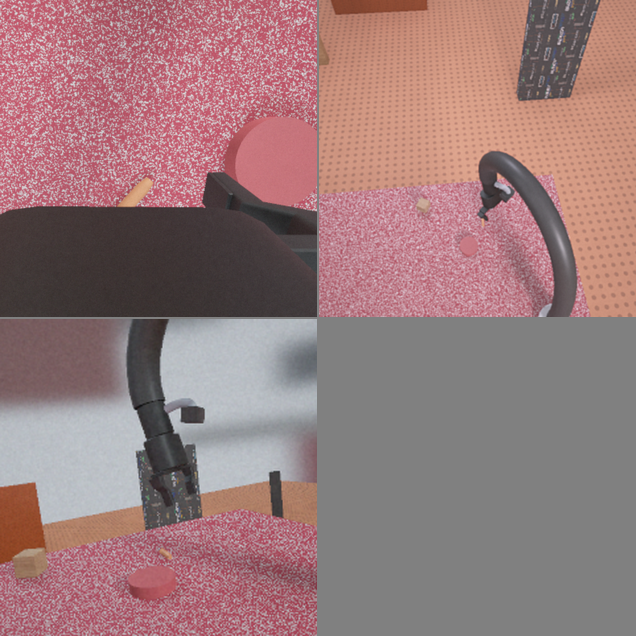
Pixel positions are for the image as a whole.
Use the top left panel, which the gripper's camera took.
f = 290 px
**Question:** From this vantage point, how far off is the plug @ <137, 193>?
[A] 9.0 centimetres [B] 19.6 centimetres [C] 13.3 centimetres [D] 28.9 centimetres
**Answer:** B

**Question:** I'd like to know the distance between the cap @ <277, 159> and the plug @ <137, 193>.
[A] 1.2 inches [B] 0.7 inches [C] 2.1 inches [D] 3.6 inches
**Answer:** D

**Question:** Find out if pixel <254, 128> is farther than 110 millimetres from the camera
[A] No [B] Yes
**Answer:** B

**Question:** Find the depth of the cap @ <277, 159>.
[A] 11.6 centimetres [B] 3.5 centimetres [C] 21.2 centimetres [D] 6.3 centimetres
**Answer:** C

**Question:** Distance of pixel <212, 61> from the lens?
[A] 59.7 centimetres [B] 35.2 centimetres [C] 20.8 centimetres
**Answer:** C

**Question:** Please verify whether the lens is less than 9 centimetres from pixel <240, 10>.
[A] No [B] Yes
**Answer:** A

